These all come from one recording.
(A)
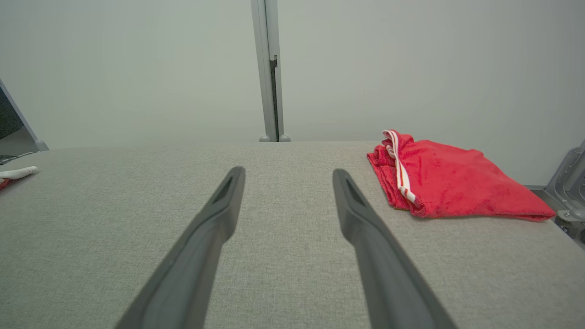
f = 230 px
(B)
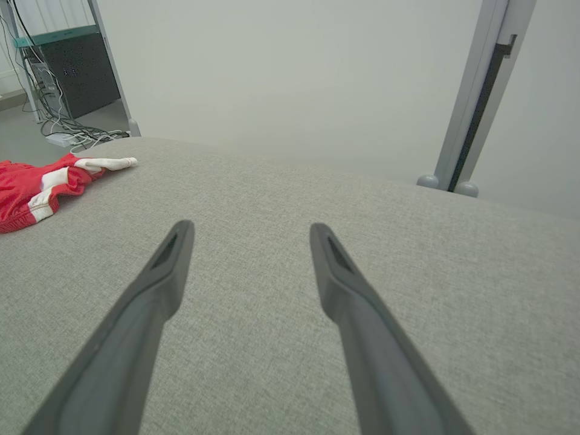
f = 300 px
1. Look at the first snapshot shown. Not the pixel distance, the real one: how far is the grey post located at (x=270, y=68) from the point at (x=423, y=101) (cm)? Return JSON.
{"answer_cm": 46.2}
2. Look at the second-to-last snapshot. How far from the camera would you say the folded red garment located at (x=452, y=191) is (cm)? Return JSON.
{"answer_cm": 28.5}
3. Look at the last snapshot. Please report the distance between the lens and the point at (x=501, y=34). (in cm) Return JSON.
{"answer_cm": 46.8}
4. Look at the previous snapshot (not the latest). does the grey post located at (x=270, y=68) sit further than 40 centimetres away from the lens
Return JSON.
{"answer": true}
